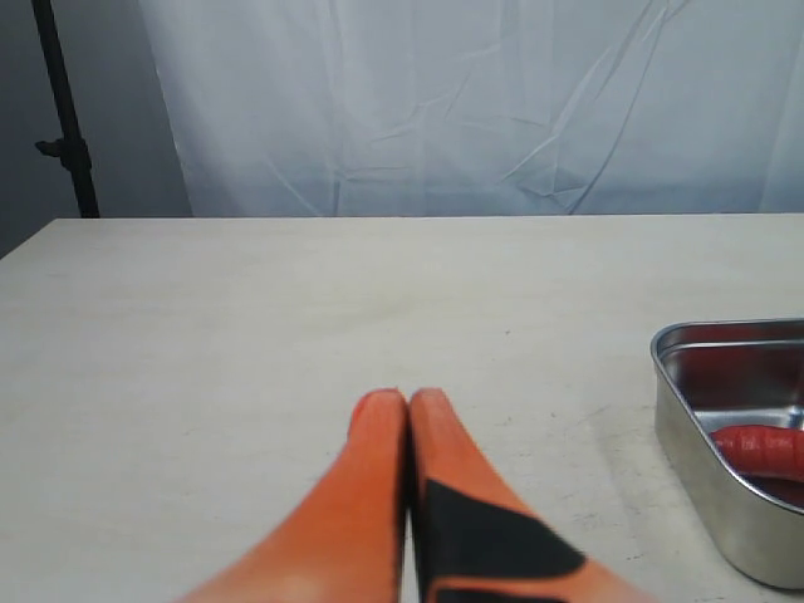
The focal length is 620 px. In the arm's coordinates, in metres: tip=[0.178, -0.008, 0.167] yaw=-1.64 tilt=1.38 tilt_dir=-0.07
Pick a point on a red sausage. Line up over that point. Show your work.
Red sausage: at (760, 451)
Where the gripper would land: below the image
Error right in the image ≈ 0.201 m
Error up in the image ≈ 0.160 m
Image right, in the arm's axes = (cos(yaw), sin(yaw)) = (cos(-1.64), sin(-1.64)) = (-0.069, -0.998)
Image up, in the arm's axes = (-sin(yaw), cos(yaw)) = (0.998, -0.069)
Move = error right × image right + error up × image up = 0.201 × (-0.069, -0.998) + 0.160 × (0.998, -0.069) = (0.146, -0.212) m
Target = tip + move = (0.178, -0.008) + (0.146, -0.212) = (0.324, -0.220) m
Length of the move = √(0.146² + (-0.212)²) = 0.257 m
Already lined up (within 0.02 m)? 0.257 ≥ 0.02, so no
